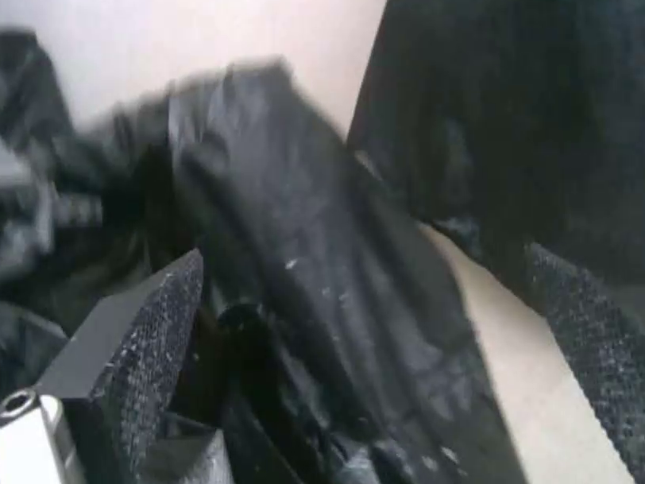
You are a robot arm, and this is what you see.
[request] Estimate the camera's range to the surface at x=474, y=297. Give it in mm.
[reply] 424 millimetres.
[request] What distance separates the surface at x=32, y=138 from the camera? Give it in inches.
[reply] It's roughly 24.0 inches from the lens.
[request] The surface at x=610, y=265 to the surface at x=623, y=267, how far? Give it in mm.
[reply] Just about 10 millimetres.
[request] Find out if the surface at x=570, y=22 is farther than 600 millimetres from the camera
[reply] No
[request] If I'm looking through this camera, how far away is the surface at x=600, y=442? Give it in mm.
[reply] Depth: 375 millimetres.
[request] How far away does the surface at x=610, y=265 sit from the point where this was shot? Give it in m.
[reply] Roughly 0.319 metres.
